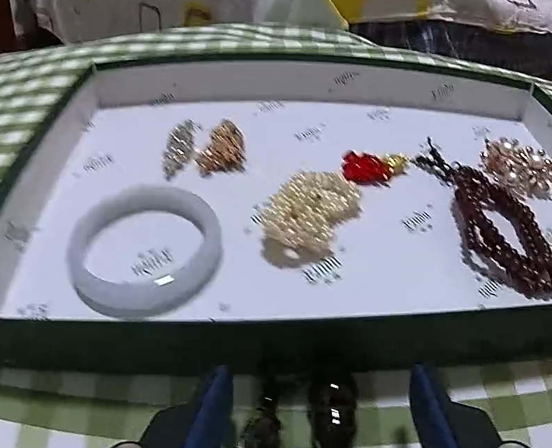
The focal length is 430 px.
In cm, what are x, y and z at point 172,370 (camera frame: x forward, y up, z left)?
(13.9, -4.9, 3.6)

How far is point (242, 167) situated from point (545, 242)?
0.16 metres

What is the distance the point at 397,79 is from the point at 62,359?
10.47 inches

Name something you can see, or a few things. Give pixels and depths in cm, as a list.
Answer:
- green tray (323,342): 12.7 cm

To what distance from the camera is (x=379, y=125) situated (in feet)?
0.89

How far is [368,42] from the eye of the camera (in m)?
0.46

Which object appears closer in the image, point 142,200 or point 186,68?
point 142,200

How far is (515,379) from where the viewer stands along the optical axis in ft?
0.46

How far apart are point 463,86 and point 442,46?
0.39m

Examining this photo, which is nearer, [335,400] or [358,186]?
[335,400]

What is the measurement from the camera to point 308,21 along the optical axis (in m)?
0.47

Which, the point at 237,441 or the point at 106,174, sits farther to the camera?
the point at 106,174

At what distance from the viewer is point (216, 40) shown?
377mm

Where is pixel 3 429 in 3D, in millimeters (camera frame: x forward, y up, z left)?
(121, -71, 103)

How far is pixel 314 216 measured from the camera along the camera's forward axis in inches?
7.27

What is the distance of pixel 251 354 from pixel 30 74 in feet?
1.20

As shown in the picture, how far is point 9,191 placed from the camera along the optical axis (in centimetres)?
17.3

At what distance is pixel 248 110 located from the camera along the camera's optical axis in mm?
279
